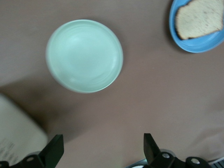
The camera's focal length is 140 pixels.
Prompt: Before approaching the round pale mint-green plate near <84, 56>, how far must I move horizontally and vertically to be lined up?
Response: Left by 7.0 cm / up by 12.5 cm.

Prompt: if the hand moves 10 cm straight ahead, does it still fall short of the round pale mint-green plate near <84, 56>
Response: Yes.

